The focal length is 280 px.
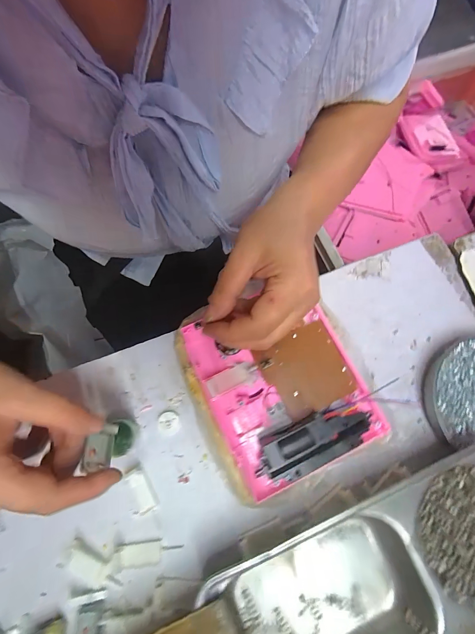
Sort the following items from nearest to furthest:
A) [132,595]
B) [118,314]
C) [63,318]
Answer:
1. [132,595]
2. [118,314]
3. [63,318]

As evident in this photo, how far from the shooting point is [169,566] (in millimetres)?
250

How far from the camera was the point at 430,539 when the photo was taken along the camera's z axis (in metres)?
0.221

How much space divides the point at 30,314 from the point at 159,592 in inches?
25.39

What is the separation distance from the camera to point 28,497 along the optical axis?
0.517ft

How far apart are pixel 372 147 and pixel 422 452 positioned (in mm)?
302

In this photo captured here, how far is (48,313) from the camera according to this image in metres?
0.706

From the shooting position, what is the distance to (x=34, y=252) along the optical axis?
26.02 inches

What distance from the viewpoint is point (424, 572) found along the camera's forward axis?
0.711ft

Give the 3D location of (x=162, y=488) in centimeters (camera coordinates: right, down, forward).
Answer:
(-7.1, 16.4, 26.7)

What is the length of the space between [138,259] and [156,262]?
2.3cm

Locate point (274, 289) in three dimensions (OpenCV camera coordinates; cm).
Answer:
(2.5, -1.8, 18.8)

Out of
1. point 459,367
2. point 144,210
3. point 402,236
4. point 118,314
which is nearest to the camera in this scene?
point 144,210

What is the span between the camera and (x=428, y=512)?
0.226m

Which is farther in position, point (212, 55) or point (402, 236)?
point (402, 236)

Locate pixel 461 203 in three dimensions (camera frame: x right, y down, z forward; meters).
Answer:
(0.629, -0.318, 0.788)

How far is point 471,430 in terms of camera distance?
0.268 metres

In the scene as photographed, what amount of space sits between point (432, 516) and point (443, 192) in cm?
87.5

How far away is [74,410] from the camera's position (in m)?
0.193

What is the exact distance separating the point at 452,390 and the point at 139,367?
12.83 inches

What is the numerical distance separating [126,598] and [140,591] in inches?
0.50

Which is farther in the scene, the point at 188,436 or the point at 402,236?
the point at 402,236

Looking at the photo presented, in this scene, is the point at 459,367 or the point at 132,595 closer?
the point at 132,595
